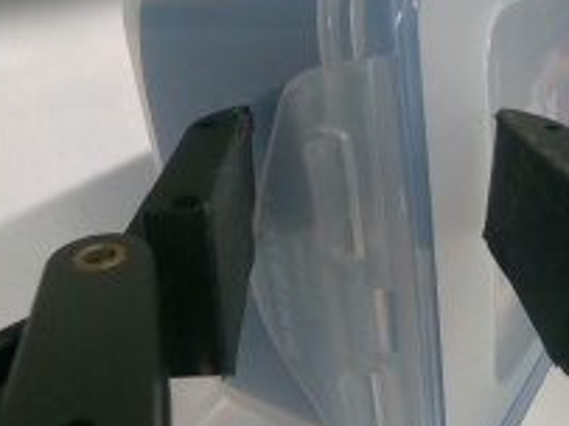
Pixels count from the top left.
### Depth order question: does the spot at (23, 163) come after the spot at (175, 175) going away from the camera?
Yes

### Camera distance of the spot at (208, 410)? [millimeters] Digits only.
178

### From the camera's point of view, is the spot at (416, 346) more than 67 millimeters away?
Yes

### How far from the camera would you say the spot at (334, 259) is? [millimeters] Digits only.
110

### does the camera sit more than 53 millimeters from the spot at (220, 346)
Yes

